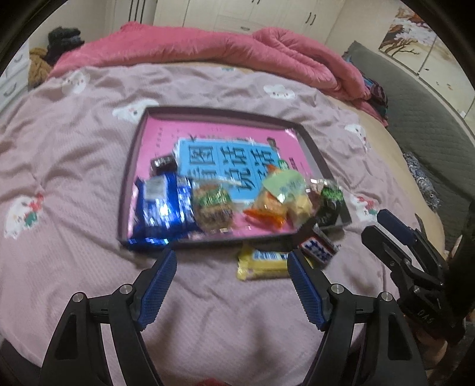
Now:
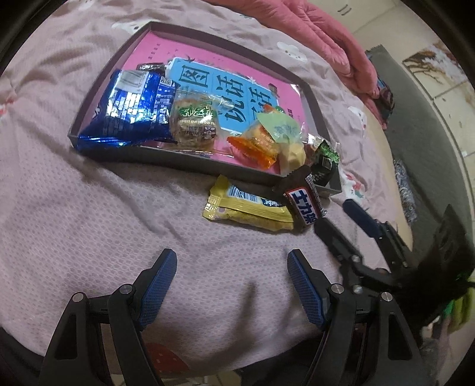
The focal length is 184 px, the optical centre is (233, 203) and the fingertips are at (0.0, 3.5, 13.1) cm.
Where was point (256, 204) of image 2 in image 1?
[276, 261]
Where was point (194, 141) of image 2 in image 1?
[216, 223]
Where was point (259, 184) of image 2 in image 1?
[276, 241]
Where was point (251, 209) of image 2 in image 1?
[274, 265]
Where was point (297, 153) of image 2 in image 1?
[304, 206]
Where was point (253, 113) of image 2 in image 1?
[260, 177]
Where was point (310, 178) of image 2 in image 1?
[317, 227]
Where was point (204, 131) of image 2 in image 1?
[223, 215]
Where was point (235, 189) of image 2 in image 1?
[257, 253]
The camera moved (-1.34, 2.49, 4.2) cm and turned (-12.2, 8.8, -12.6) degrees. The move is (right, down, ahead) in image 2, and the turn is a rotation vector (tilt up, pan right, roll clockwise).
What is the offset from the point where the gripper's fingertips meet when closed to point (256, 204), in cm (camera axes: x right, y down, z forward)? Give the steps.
Match in image 1: (276, 261)
Lens distortion: too large to triangulate
Depth ≈ 16.1 cm
Right of the camera = (x − centre x) × depth / focal length = (256 − 233) × 16.1 / 184 = 2.0 cm
Down from the camera = (y − centre y) × depth / focal length = (204 − 203) × 16.1 / 184 = 0.1 cm
Offset = (right, down, depth) − fingertips = (2.0, 0.1, 16.1) − (0.0, 3.5, 13.1) = (2.0, -3.4, 3.0) cm
Between the fingers? no
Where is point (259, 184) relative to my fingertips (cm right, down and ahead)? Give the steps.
Match in image 1: (276, 241)
Lens distortion: too large to triangulate
Depth ≈ 18.0 cm
Right of the camera = (x − centre x) × depth / focal length = (259 − 233) × 18.0 / 184 = 2.5 cm
Down from the camera = (y − centre y) × depth / focal length = (184 − 203) × 18.0 / 184 = -1.9 cm
Offset = (right, down, depth) − fingertips = (2.5, -1.9, 18.0) − (0.0, 3.5, 13.1) = (2.5, -5.4, 4.9) cm
Between the fingers? no
